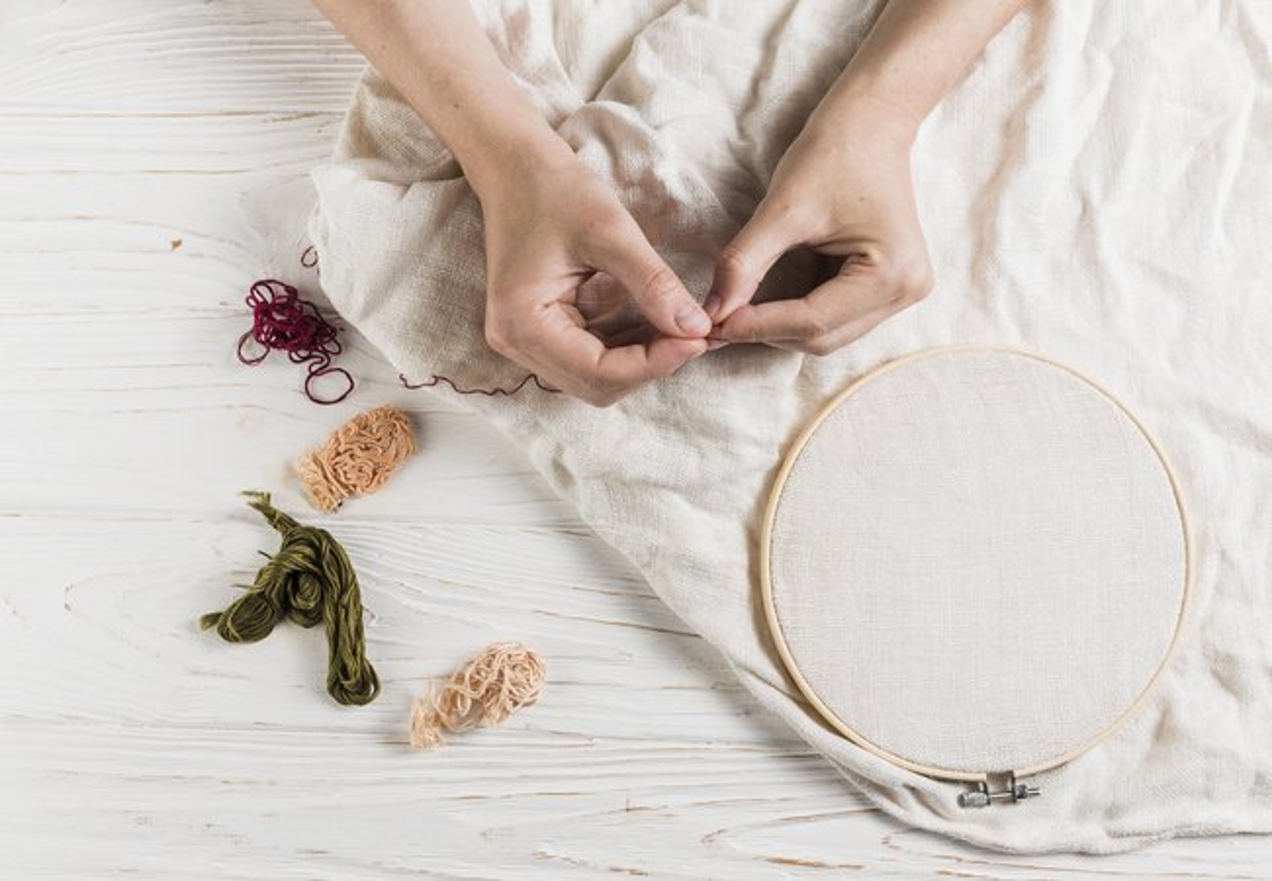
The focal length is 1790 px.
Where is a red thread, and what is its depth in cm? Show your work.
Pixel: (478, 390)
Edge pixels: (402, 382), (560, 390)
Size in pixels = √((560 - 402)² + (390 - 382)²) = 158 px
Actual size ≈ 7.5 cm
Distance = focal length × actual size / size in pixels = 1790 × 7.5 / 158 = 85.0 cm
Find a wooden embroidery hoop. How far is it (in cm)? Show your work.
Pixel: (893, 756)
Edge pixels: (877, 369), (1038, 791)
Size in pixels = √((1038 - 877)² + (791 - 369)²) = 452 px
Actual size ≈ 20.9 cm
Distance = focal length × actual size / size in pixels = 1790 × 20.9 / 452 = 82.8 cm
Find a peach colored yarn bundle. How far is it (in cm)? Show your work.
Pixel: (480, 694)
Edge pixels: (411, 733), (541, 658)
Size in pixels = √((541 - 411)² + (733 - 658)²) = 150 px
Actual size ≈ 7.1 cm
Distance = focal length × actual size / size in pixels = 1790 × 7.1 / 150 = 84.7 cm
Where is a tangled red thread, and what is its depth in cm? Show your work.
Pixel: (292, 333)
Edge pixels: (251, 286), (347, 396)
Size in pixels = √((347 - 251)² + (396 - 286)²) = 146 px
Actual size ≈ 7.2 cm
Distance = focal length × actual size / size in pixels = 1790 × 7.2 / 146 = 88.3 cm
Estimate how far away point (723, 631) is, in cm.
83.7
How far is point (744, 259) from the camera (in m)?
0.768
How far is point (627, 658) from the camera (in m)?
0.865
